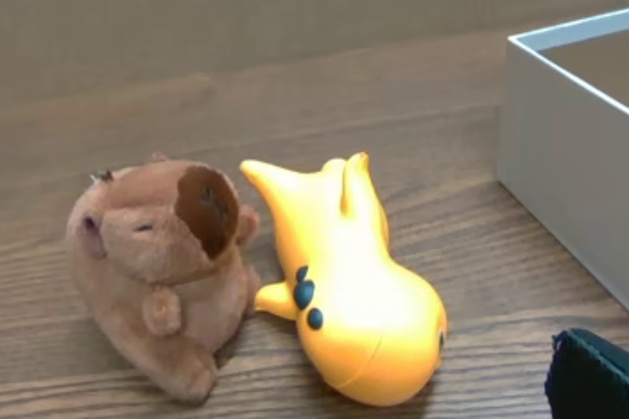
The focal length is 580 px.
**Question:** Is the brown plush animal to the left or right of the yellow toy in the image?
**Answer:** left

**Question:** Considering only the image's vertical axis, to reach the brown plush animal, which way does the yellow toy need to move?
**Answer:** up

